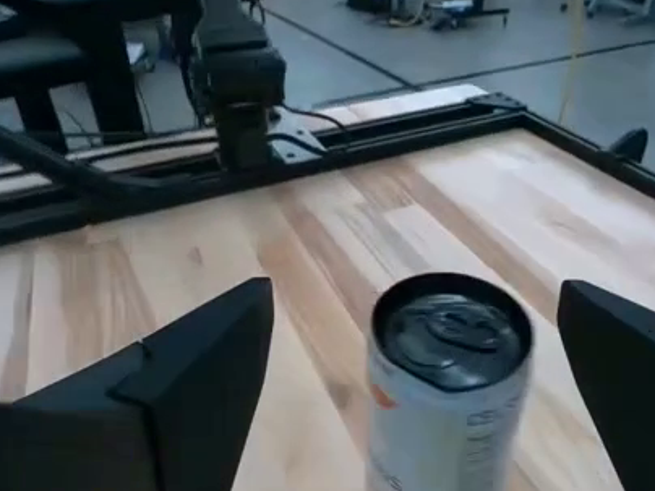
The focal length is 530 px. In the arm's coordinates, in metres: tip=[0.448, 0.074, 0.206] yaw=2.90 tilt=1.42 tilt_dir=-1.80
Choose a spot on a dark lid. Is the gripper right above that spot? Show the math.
Dark lid: at (456, 328)
Where the gripper would land: below the picture
Gap right in the picture ≈ 0.014 m
Gap up in the picture ≈ 0.043 m
Picture right, in the arm's axes = (cos(yaw), sin(yaw)) = (cos(2.90), sin(2.90)) = (-0.971, 0.239)
Picture up, in the arm's axes = (-sin(yaw), cos(yaw)) = (-0.239, -0.971)
Move = gap right · picture right + gap up · picture up = 0.014 · (-0.971, 0.239) + 0.043 · (-0.239, -0.971) = (-0.024, -0.038) m
Goal = tip + move = (0.448, 0.074) + (-0.024, -0.038) = (0.424, 0.036) m
Distance to move = √((-0.024)² + (-0.038)²) = 0.045 m
Lined up (within 0.02 m)? 0.045 ≥ 0.02, so no
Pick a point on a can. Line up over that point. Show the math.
Can: at (448, 388)
Where the gripper would land: below the picture
Gap right in the picture ≈ 0.009 m
Gap up in the picture ≈ 0.022 m
Picture right, in the arm's axes = (cos(yaw), sin(yaw)) = (cos(2.90), sin(2.90)) = (-0.971, 0.239)
Picture up, in the arm's axes = (-sin(yaw), cos(yaw)) = (-0.239, -0.971)
Move = gap right · picture right + gap up · picture up = 0.009 · (-0.971, 0.239) + 0.022 · (-0.239, -0.971) = (-0.014, -0.019) m
Goal = tip + move = (0.448, 0.074) + (-0.014, -0.019) = (0.434, 0.055) m
Distance to move = √((-0.014)² + (-0.019)²) = 0.024 m
Lined up before moving (within 0.02 m)? 0.024 ≥ 0.02, so no
